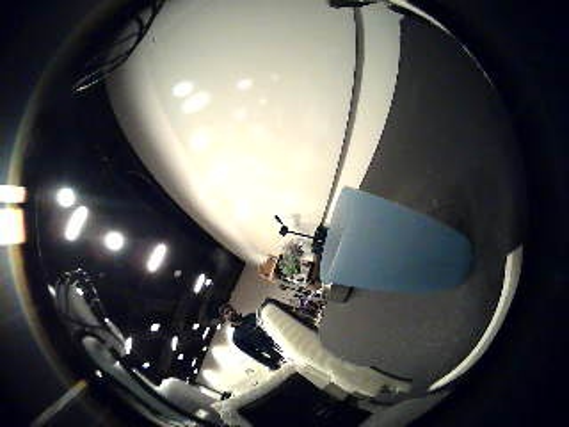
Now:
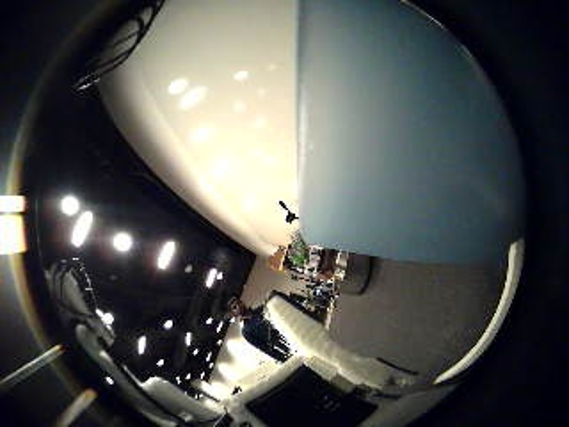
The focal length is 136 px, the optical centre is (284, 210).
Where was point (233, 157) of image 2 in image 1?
[234, 171]
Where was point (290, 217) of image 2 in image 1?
[284, 231]
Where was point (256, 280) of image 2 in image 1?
[244, 287]
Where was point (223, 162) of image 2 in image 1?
[223, 174]
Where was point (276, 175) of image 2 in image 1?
[273, 191]
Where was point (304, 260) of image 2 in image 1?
[295, 271]
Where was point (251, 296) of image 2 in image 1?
[239, 303]
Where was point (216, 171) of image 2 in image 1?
[215, 181]
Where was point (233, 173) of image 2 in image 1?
[232, 185]
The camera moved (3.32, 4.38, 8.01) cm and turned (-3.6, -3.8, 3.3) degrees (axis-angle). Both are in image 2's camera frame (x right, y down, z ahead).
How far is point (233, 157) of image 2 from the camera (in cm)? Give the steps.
In image 1: (234, 171)
Lens distortion: small
Without the rotation = (234, 171) rotated by (3.6, 3.8, -3.3) degrees = (241, 165)
Disparity in x = 241 - 233 = 8 px, too small to triangulate
Depth by eye ≈ 93.9 cm
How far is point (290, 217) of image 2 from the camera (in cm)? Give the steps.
In image 1: (284, 231)
Lens distortion: small
Without the rotation = (284, 231) rotated by (3.6, 3.8, -3.3) degrees = (294, 222)
Disparity in y = 222 - 217 = 5 px, too small to triangulate
Depth by eye ≈ 124.3 cm
